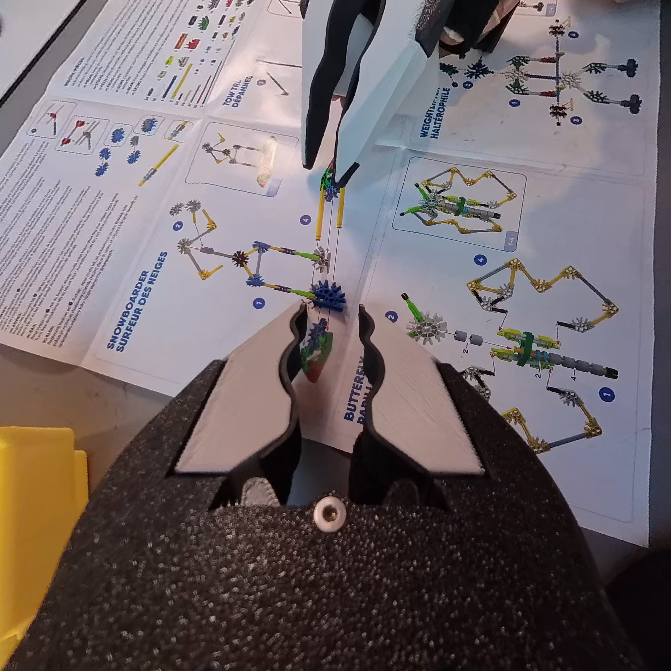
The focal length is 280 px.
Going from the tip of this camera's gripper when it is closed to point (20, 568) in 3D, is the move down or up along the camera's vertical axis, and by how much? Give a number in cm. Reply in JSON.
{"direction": "down", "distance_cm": 9.3}

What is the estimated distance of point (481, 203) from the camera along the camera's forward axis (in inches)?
6.58

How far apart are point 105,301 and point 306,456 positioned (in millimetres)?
152

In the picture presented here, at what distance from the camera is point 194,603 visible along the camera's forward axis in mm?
42

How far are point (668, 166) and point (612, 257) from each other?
71 mm

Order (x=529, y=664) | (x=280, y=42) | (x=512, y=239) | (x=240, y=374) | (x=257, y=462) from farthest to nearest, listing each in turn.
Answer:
(x=280, y=42)
(x=512, y=239)
(x=240, y=374)
(x=257, y=462)
(x=529, y=664)

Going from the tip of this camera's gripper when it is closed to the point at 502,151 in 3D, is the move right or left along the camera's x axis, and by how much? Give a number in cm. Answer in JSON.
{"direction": "right", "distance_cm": 10.4}

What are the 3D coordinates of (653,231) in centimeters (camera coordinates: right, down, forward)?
(17.3, -5.7, 15.4)

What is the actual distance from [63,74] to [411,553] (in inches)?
15.13

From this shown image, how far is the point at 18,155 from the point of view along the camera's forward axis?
20.8 cm

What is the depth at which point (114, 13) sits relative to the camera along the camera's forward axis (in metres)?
0.243

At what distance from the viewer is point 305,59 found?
5.76 inches

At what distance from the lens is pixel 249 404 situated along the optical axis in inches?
3.11

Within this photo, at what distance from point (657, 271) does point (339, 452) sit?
0.191 m

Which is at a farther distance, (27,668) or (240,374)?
(240,374)

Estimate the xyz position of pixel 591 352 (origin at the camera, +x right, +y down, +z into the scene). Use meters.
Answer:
(0.127, 0.009, 0.140)

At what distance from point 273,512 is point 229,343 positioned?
118mm

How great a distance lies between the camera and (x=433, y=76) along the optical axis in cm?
15.1

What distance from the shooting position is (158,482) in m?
0.061

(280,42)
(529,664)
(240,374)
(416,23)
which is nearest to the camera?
(529,664)

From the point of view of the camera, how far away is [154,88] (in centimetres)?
21.6

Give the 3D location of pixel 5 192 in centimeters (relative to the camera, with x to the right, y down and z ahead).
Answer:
(-23.4, -10.2, 19.9)

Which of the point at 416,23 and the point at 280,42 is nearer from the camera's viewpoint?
the point at 416,23

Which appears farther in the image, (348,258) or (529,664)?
(348,258)

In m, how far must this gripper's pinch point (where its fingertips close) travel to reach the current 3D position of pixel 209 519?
0.114

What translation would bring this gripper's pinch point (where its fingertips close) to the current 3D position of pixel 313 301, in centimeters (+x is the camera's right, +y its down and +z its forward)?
(-1.2, -0.5, 0.7)

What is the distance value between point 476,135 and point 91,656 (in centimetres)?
25.4
